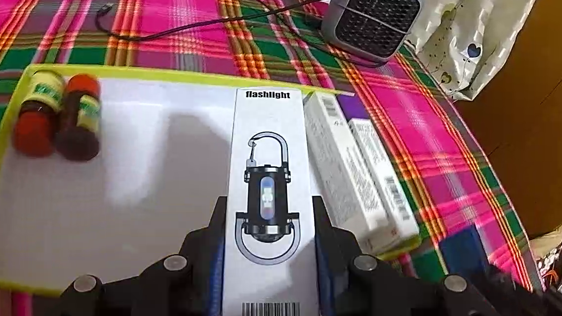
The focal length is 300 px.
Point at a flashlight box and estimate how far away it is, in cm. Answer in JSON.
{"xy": [268, 310], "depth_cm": 8.1}
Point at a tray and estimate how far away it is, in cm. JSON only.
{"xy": [55, 221], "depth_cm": 14.2}
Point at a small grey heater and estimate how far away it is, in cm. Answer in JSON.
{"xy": [370, 22], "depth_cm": 35.8}
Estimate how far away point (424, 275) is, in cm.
20.8
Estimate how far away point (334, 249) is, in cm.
8.6
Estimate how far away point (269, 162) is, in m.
0.11
